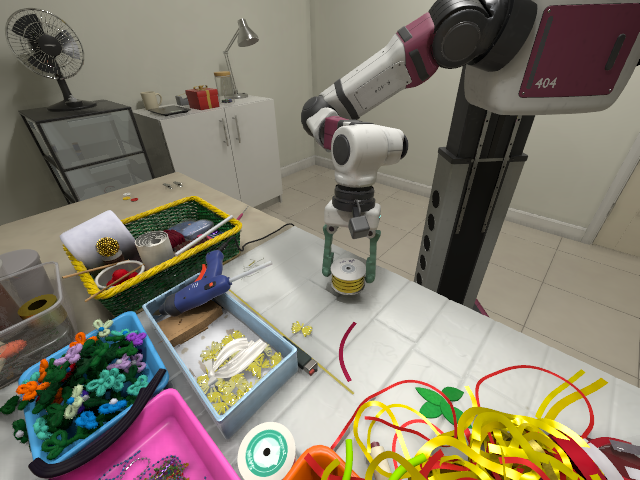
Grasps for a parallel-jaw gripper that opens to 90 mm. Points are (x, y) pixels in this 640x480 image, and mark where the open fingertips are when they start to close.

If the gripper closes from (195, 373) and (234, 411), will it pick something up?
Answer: No

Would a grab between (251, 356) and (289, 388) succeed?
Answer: No

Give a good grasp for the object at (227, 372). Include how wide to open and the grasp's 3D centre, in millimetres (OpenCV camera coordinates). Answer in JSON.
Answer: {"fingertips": [[215, 354], [257, 384]], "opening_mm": 87, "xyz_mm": [-121, 184, 438]}

